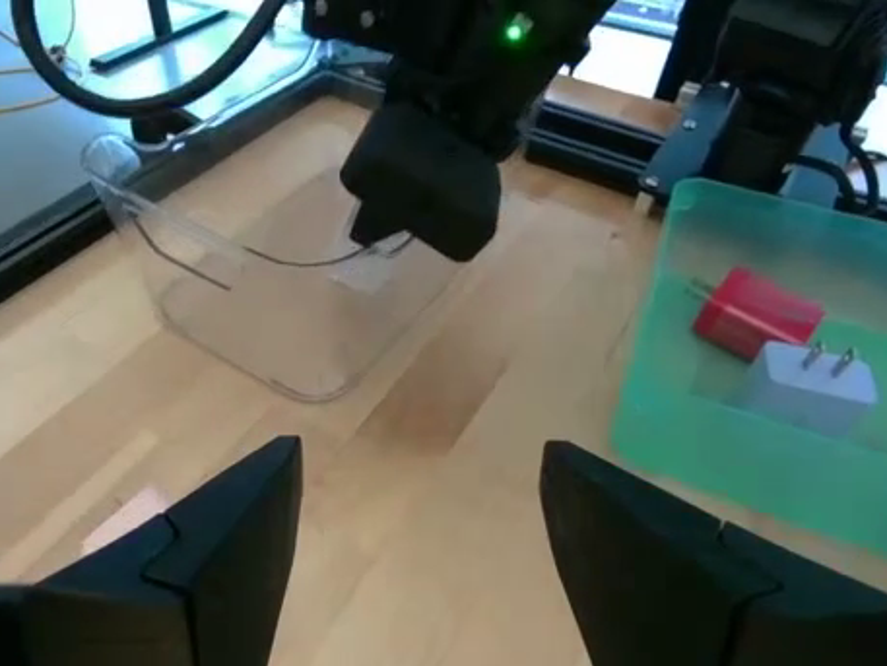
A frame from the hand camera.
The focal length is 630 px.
I need to center on the red block. Shift left or right? Right
Estimate how much forward motion is left before the fingertips draw even with the red block. 255 millimetres
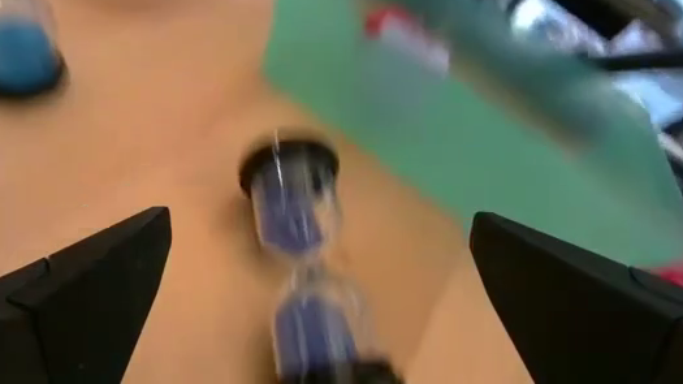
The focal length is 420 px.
I need to center on the blue-sand hourglass seen at (11, 64). Shift left or right? Left
Estimate how much forward motion is left before the fingertips draw even with the blue-sand hourglass seen at (11, 64). 89 millimetres
